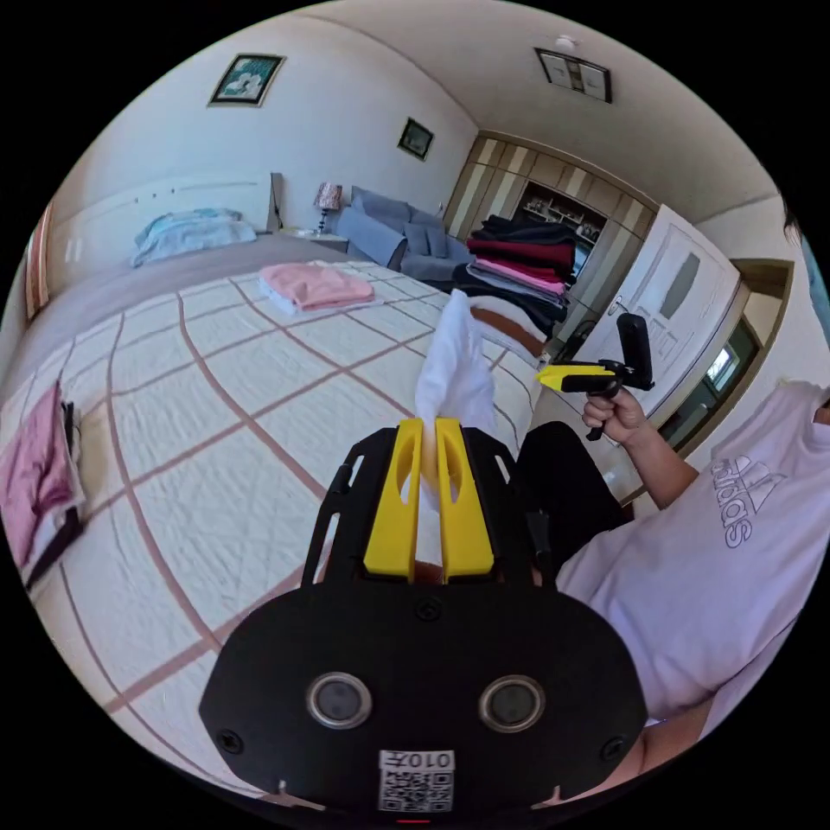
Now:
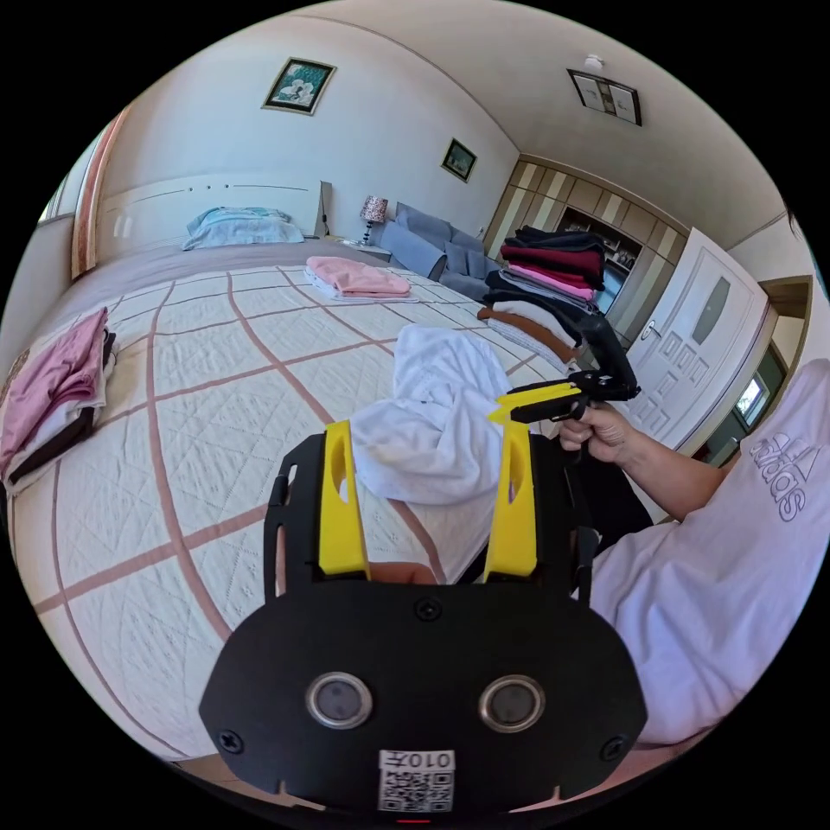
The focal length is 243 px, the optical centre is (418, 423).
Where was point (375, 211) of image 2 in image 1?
[330, 198]
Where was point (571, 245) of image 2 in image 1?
[540, 237]
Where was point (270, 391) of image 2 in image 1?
[246, 457]
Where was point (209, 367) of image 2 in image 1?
[176, 433]
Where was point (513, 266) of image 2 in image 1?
[481, 261]
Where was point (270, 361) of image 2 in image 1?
[238, 416]
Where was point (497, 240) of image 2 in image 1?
[458, 217]
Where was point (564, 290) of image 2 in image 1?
[534, 285]
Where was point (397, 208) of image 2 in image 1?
[352, 193]
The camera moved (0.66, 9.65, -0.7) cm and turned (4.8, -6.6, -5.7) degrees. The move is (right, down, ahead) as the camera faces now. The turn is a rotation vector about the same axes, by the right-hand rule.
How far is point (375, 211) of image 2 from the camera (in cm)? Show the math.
Same point in image 1: (330, 198)
Lens distortion: too large to triangulate
Estimated depth ≈ 205.3 cm
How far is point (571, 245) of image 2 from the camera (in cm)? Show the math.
Same point in image 1: (540, 237)
Lens distortion: too large to triangulate
Estimated depth ≈ 60.3 cm
